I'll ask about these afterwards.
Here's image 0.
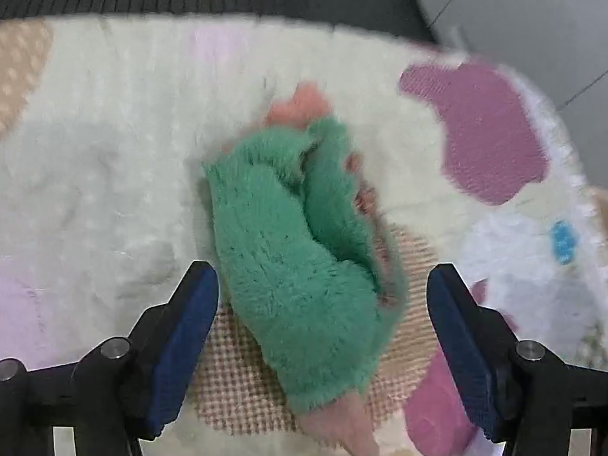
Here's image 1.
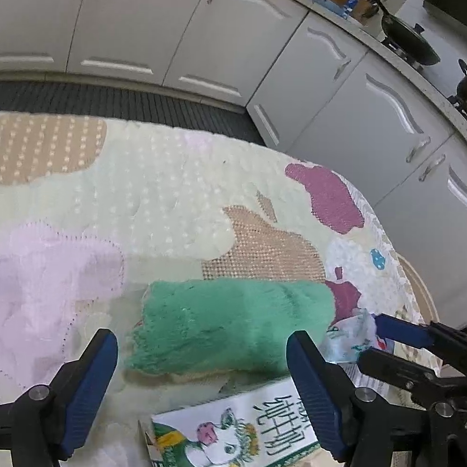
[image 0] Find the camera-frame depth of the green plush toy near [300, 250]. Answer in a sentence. The green plush toy near [300, 250] lies at roughly 5.3 in from the camera.
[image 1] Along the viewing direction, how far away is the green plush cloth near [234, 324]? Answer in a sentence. The camera sees the green plush cloth near [234, 324] at a depth of 6.0 in.
